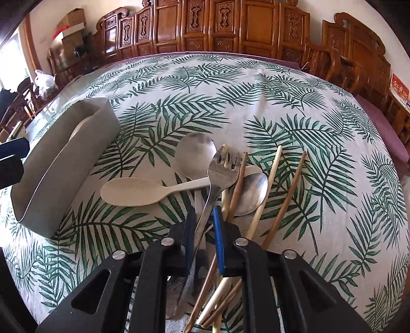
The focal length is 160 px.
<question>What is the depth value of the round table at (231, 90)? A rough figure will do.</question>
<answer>259 mm</answer>
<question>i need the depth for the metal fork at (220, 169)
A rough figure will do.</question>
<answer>138 mm</answer>
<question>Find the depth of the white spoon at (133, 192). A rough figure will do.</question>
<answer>146 mm</answer>
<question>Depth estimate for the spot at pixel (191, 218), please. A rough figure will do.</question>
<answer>104 mm</answer>
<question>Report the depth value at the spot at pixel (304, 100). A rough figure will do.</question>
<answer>245 mm</answer>
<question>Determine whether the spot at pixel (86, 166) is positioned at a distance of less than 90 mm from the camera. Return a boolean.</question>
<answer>false</answer>
